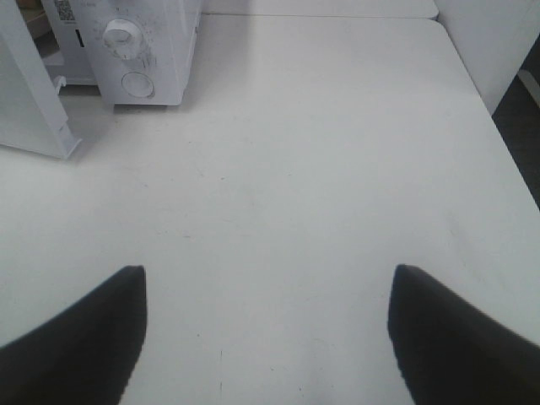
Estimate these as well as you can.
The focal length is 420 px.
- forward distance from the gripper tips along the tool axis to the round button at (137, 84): 40 centimeters.
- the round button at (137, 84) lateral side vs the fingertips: Left.
